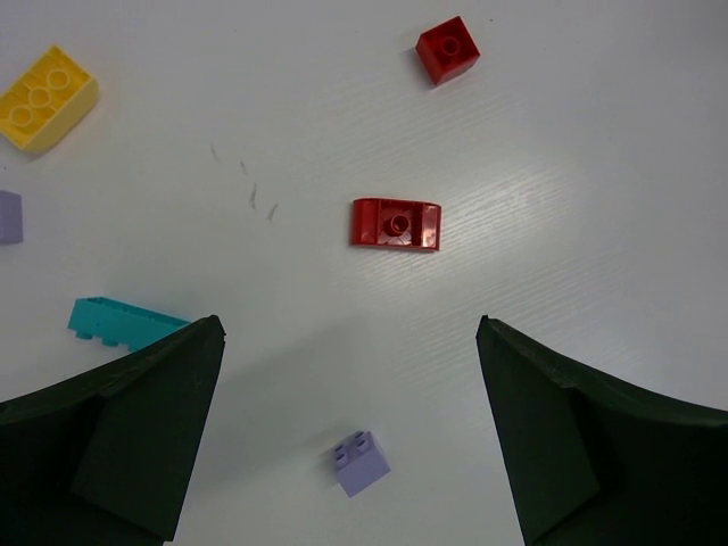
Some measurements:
Looking from the gripper camera, is the small purple lego at 360,463 or the purple cube at 11,204 the one farther from the fingertips?
Answer:
The purple cube
Is the small purple lego at 360,463 on the right-hand or left-hand side of the yellow brick at 57,91 in this picture?
Answer:
Right
Given the small purple lego at 360,463, is the yellow brick at 57,91 down or up from it in the picture?
Answer:
Up
